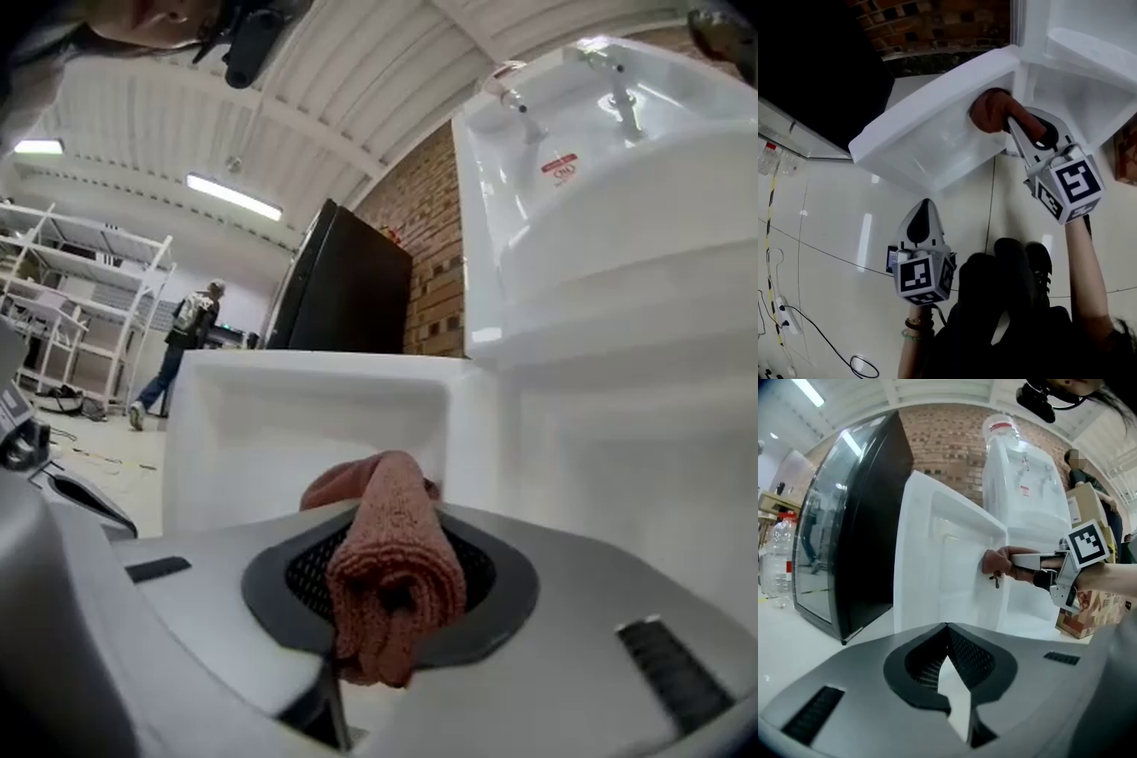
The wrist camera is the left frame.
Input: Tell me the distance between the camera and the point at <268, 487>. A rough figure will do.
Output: ~18 cm
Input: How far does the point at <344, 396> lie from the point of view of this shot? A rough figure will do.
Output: ~18 cm
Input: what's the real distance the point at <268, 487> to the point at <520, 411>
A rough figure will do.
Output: ~21 cm
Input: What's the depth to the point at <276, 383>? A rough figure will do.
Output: ~18 cm
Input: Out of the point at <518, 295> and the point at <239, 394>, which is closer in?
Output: The point at <518, 295>
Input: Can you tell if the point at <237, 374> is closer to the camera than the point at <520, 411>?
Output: Nope
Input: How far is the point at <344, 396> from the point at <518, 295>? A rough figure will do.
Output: ~14 cm
